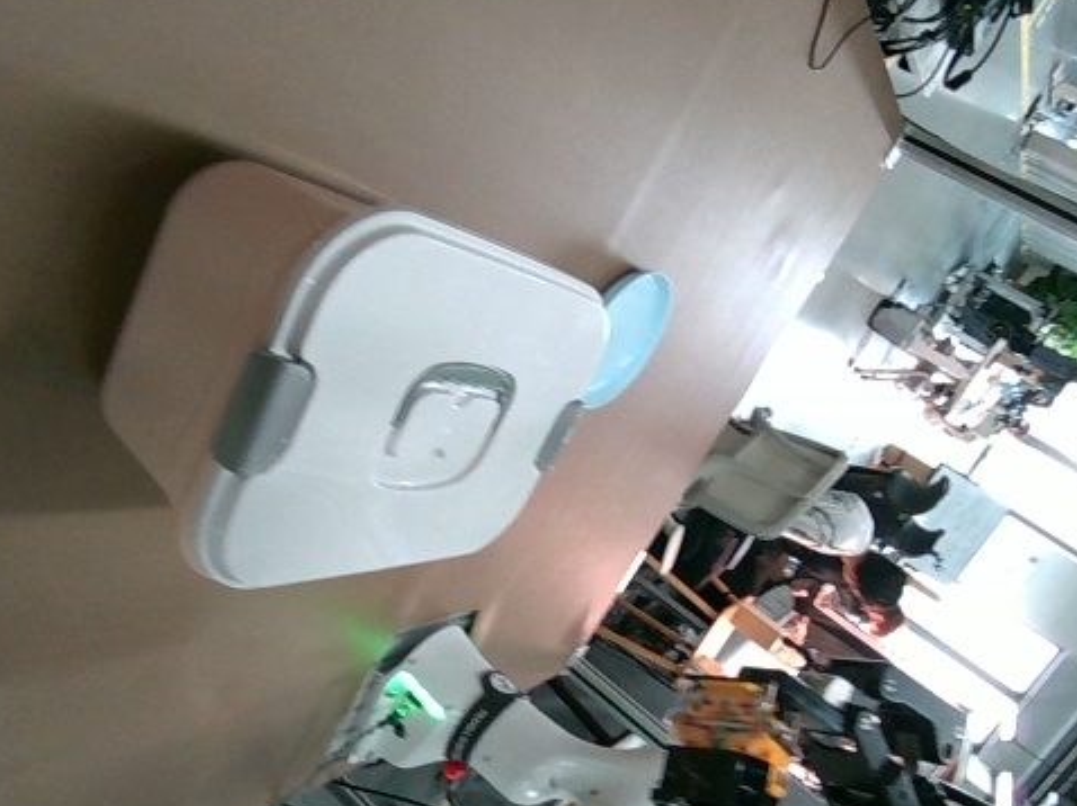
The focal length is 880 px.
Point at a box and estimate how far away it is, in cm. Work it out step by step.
Position in the image: (386, 397)
Endpoints: (267, 585), (413, 212)
Size in the image = √((413 − 267)² + (585 − 212)²) = 401 px
Actual size ≈ 23.0 cm
Distance = focal length × actual size ÷ size in the image = 880 × 23.0 ÷ 401 = 50.5 cm
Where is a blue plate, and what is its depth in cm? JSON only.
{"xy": [627, 341], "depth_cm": 107.3}
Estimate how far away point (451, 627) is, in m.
1.176
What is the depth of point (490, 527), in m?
0.721
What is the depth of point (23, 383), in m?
0.499
